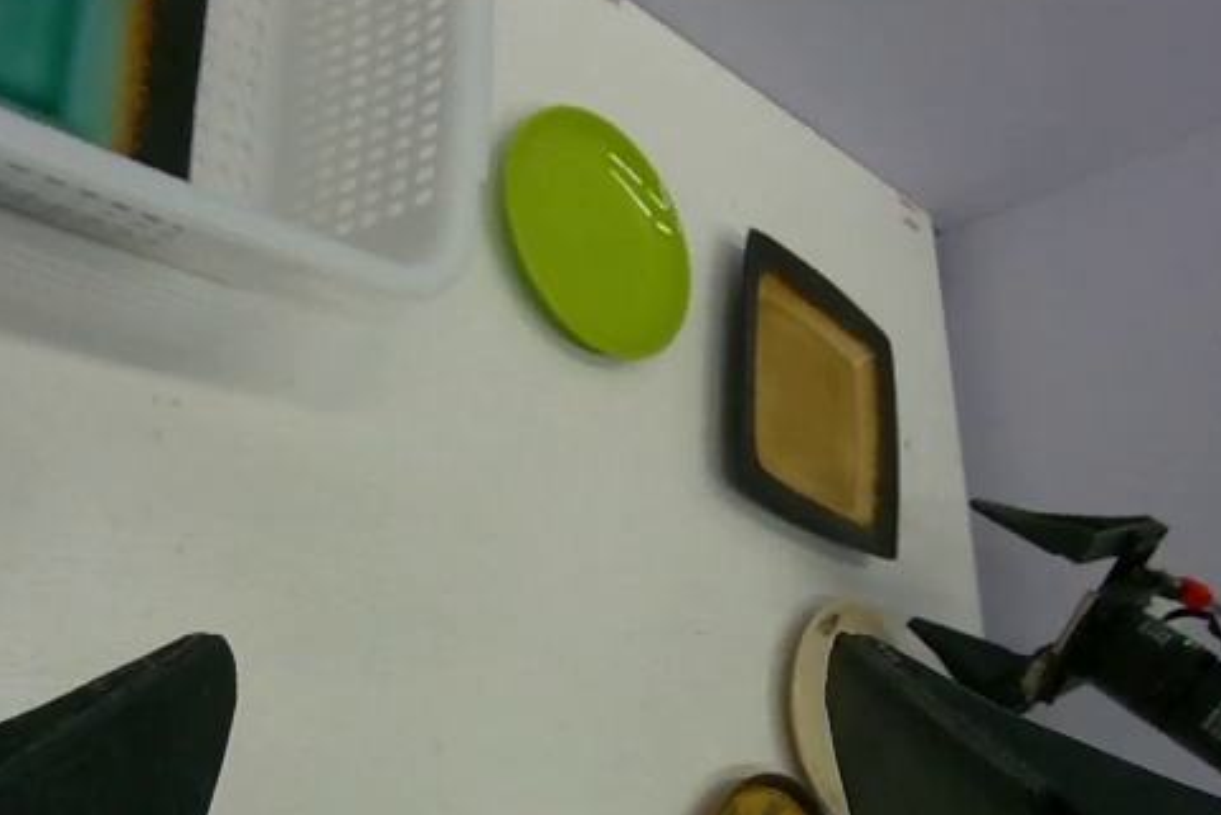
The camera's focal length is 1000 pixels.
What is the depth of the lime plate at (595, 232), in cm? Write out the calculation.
Real size ~ 15.0 cm
Edges: (533, 111), (655, 354)
Apparent size = sqrt((655 - 533)**2 + (354 - 111)**2) = 272 px
Distance = focal length * real size / apparent size = 1000 * 15.0 / 272 = 55.1 cm
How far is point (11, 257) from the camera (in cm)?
35.1
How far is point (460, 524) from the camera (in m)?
0.474
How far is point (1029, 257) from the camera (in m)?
0.927
